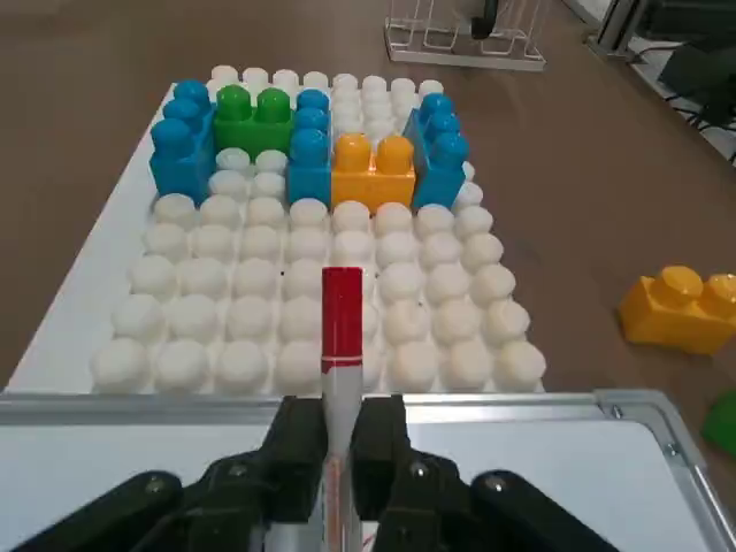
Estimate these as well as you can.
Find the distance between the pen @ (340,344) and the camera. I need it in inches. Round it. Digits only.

5

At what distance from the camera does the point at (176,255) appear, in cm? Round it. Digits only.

29

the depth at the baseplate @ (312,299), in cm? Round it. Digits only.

27

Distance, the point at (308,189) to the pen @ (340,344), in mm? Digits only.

223

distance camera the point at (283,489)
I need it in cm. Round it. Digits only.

11

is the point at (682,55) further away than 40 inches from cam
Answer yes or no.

No.

